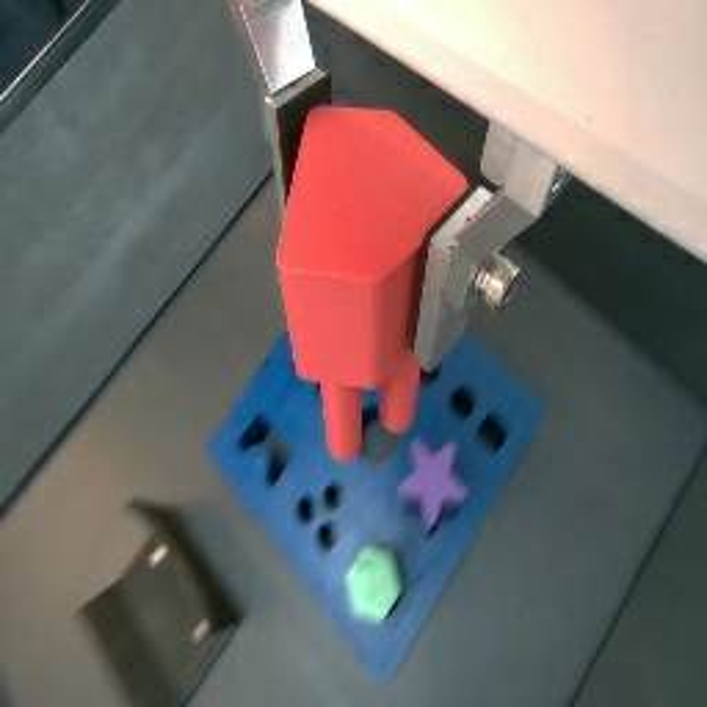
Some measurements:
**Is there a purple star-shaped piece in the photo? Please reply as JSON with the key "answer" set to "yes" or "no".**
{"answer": "yes"}

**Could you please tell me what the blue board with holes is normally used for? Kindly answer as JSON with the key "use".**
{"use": "holding shaped pieces that fit into its matching holes"}

**How far into the scene is the thing at pixel <156, 608>, counting from the camera? Reply in plain English.**
Roughly 0.437 meters.

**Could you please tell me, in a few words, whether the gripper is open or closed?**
Closed around an object

